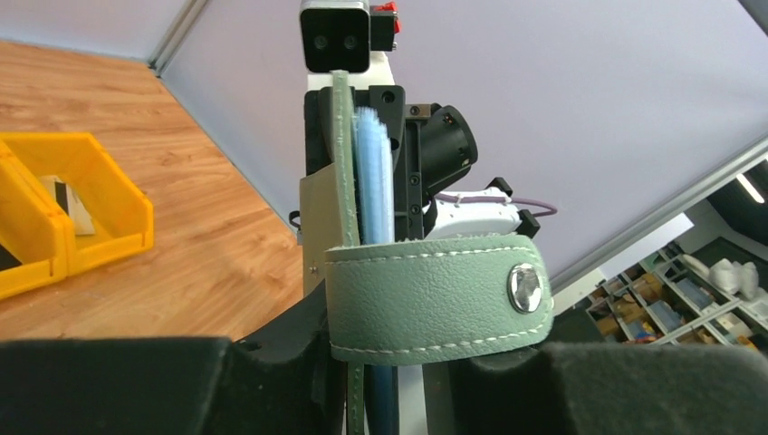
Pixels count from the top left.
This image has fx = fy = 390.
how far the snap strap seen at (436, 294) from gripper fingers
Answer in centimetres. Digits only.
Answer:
8.3
